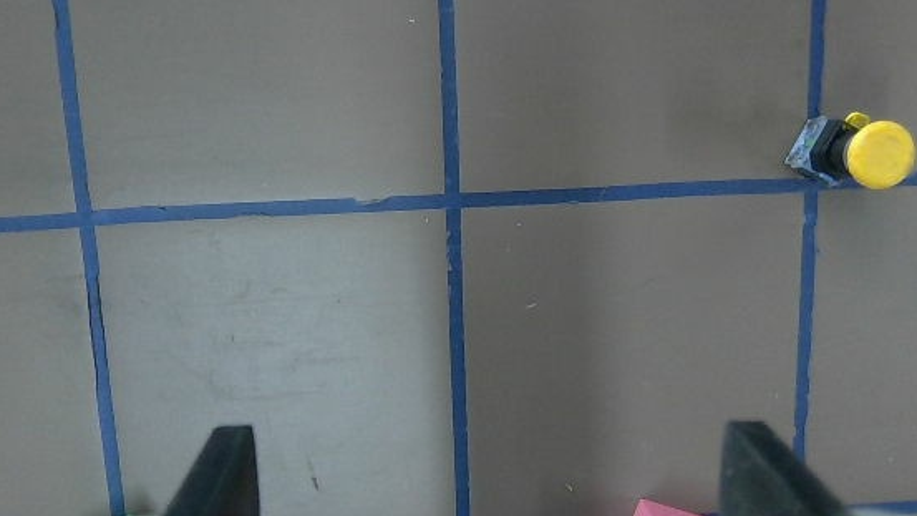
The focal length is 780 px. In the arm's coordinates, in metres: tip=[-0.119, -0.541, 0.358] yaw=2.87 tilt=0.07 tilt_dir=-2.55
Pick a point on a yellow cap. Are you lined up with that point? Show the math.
Yellow cap: at (881, 151)
Where the gripper would land: (436, 227)
Error right in the image: about 0.248 m
Error up in the image: about 0.047 m
Image right, in the arm's axes = (cos(yaw), sin(yaw)) = (cos(2.87), sin(2.87)) = (-0.963, 0.268)
Image up, in the arm's axes = (-sin(yaw), cos(yaw)) = (-0.268, -0.963)
Move = error right * image right + error up * image up = 0.248 * (-0.963, 0.268) + 0.047 * (-0.268, -0.963) = (-0.251, 0.021) m
Target = tip + move = (-0.119, -0.541) + (-0.251, 0.021) = (-0.370, -0.520) m
Length of the move = sqrt((-0.251)^2 + 0.021^2) = 0.252 m
Lined up (within 0.02 m)? 0.252 >= 0.02, so no
